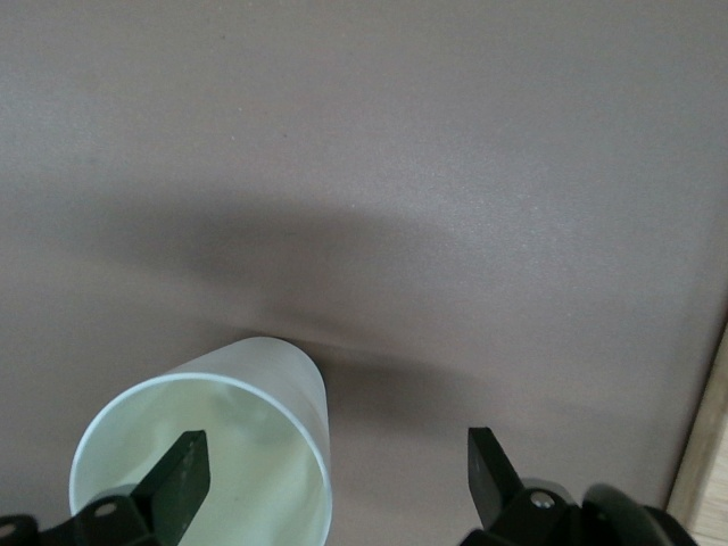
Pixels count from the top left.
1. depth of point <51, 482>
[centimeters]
21.2cm
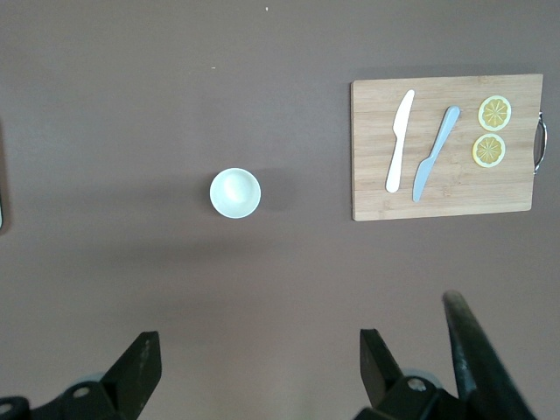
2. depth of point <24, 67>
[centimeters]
53.8cm
